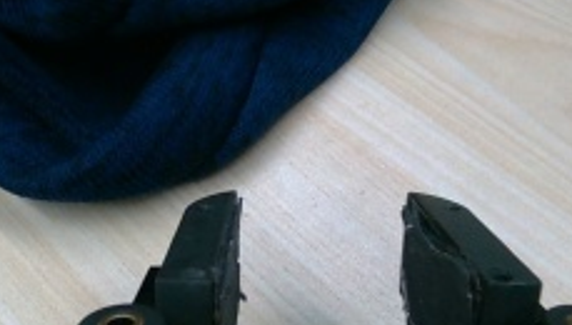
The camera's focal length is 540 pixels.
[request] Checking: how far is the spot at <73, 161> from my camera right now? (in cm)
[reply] Around 12.9 cm.
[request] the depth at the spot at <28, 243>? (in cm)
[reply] It's 13.7 cm away.
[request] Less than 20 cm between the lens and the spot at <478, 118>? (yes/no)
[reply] Yes.
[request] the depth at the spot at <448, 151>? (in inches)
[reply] Depth: 6.2 in.
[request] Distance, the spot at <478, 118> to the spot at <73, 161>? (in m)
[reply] It's about 0.115 m.
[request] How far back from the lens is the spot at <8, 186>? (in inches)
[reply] 5.2 in or so.
